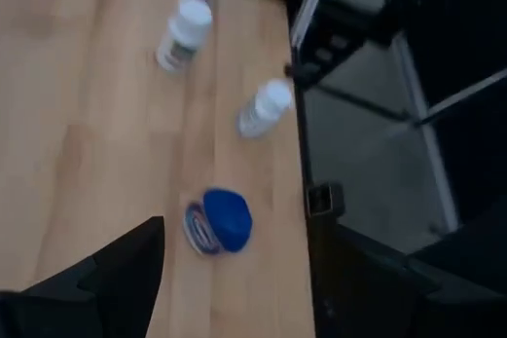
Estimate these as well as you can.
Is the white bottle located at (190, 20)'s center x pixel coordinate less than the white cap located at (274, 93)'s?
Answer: Yes.
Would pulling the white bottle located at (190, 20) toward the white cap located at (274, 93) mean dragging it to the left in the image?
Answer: No.
